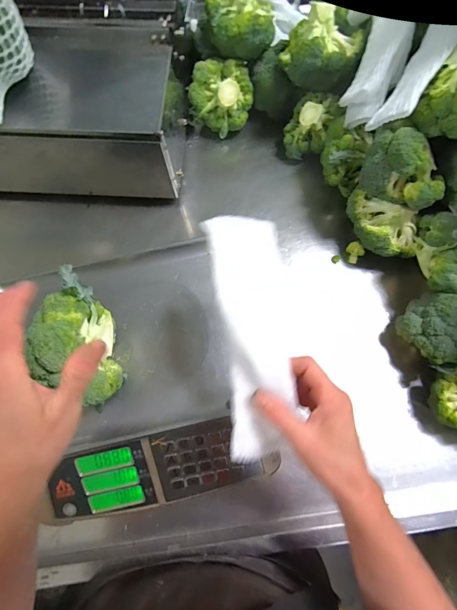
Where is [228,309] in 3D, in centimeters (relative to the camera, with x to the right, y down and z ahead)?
(0.0, 0.4, 29.2)

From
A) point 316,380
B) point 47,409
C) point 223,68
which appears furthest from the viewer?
point 223,68

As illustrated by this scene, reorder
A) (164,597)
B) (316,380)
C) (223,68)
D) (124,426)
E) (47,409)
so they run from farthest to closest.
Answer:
(223,68), (124,426), (164,597), (316,380), (47,409)

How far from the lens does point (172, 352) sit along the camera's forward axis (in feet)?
1.43

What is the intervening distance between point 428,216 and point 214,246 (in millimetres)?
410

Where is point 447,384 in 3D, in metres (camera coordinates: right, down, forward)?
(0.309, 0.112, 0.460)

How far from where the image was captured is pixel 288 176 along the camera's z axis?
65.0 cm

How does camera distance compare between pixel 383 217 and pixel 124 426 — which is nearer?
pixel 124 426

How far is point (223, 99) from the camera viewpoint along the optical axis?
61.4 cm

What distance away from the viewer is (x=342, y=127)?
1.801 ft

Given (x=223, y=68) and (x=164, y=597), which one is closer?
(x=164, y=597)

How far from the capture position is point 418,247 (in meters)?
0.53

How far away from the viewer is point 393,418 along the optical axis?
57.8 cm

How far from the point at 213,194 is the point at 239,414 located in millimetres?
471

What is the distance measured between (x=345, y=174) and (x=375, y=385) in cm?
38.1

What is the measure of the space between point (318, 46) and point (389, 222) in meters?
0.30

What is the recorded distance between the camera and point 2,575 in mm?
239

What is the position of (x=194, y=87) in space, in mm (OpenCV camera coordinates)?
(-63, -406, 618)

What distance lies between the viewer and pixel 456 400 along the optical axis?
1.503ft

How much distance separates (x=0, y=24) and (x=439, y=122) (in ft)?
1.90

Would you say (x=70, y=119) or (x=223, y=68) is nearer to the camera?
(x=70, y=119)

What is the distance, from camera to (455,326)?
44.9 centimetres

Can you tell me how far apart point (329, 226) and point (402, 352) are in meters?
0.26
